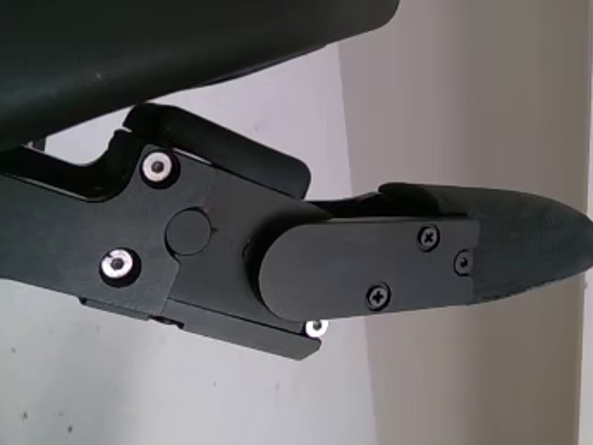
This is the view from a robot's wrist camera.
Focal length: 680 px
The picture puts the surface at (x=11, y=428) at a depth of 10.6 in.
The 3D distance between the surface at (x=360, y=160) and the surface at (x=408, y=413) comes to 10.5 in.
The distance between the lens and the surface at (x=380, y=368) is 26.2 in.
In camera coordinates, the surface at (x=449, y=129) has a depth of 20.9 in.
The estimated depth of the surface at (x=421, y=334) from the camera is 24.8 in.
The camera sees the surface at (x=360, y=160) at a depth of 22.6 in.
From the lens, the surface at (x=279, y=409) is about 19.0 in away.
